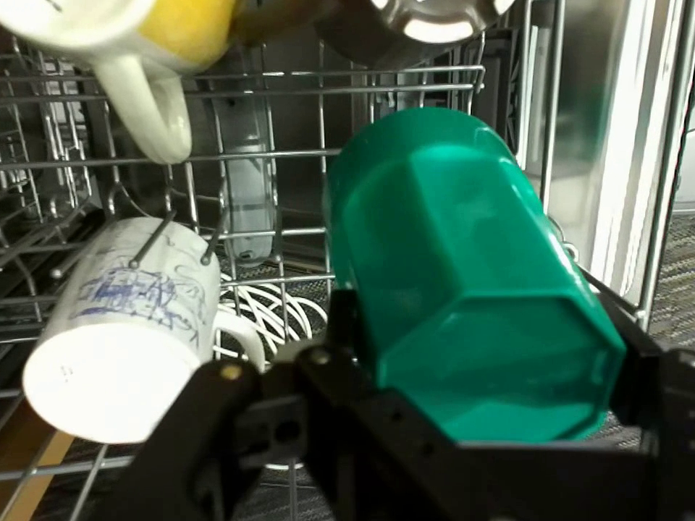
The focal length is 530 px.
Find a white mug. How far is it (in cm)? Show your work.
Location: (147, 289)
Endpoints: (23, 393), (221, 274)
Apparent size = √((221 − 23)² + (393 − 274)²) = 231 px
True size ≈ 11.7 cm
Depth = focal length × true size ÷ apparent size = 530 × 11.7 ÷ 231 = 26.8 cm
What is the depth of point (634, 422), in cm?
13.2
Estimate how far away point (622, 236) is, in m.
0.404
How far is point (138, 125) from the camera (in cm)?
21.4
